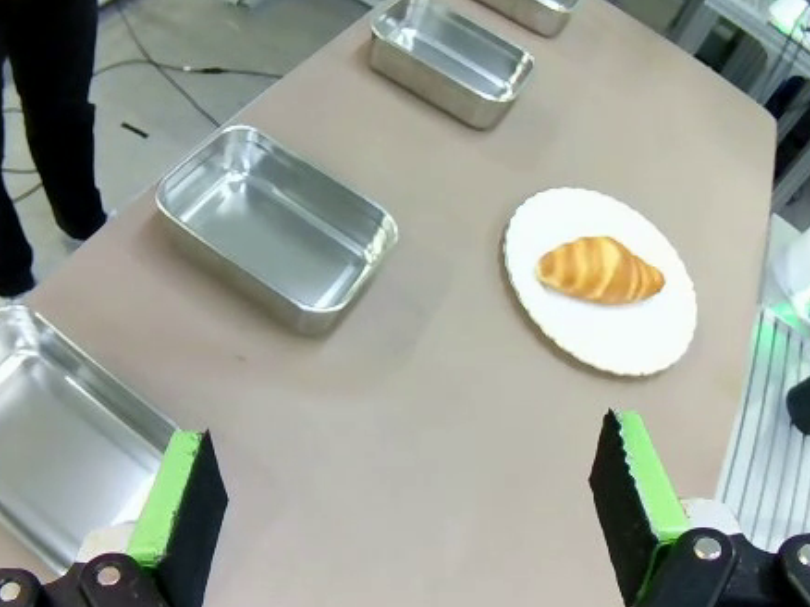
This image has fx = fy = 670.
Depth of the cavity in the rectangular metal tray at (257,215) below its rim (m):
0.047
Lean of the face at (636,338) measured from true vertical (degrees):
84
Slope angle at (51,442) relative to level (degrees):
1
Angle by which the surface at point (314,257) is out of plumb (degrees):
89
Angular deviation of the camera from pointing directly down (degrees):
36
